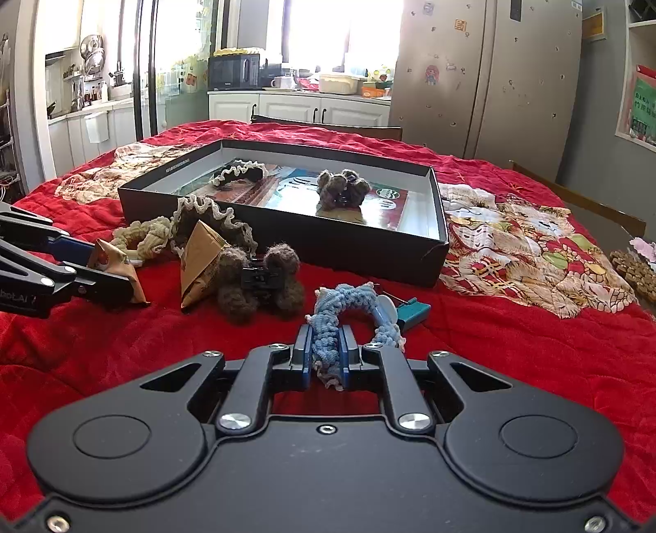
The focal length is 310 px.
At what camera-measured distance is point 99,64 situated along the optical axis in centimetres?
239.4

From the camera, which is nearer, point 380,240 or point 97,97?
point 380,240

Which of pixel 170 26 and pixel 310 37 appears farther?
pixel 310 37

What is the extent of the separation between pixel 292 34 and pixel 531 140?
6.281ft

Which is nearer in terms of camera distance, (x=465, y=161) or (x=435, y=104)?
(x=465, y=161)

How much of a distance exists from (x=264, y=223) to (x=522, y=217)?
35.5 centimetres

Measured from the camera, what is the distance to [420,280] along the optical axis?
0.225m

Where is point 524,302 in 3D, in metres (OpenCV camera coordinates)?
(0.167, 0.037, 0.217)

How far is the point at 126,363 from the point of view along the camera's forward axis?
0.141 meters

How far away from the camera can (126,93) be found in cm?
247.3

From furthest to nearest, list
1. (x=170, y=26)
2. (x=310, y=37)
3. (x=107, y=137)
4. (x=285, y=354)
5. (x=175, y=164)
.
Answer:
(x=107, y=137) > (x=310, y=37) > (x=170, y=26) > (x=175, y=164) > (x=285, y=354)

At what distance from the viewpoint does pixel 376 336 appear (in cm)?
15.3

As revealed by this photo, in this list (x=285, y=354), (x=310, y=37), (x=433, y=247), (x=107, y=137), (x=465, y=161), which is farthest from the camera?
(x=107, y=137)

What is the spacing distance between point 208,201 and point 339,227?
0.105 meters

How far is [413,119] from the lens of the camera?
1303 millimetres

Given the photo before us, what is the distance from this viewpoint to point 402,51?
114.5 centimetres

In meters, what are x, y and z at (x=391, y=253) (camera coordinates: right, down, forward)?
(0.047, -0.004, 0.220)

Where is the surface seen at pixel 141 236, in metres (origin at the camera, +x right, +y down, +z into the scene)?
(-0.170, -0.020, 0.244)

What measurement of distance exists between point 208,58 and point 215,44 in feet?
0.497

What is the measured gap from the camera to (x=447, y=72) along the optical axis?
1132 mm

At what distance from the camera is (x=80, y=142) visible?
7.833 feet

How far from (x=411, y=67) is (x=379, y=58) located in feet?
2.752

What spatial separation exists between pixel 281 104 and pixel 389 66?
0.771 meters
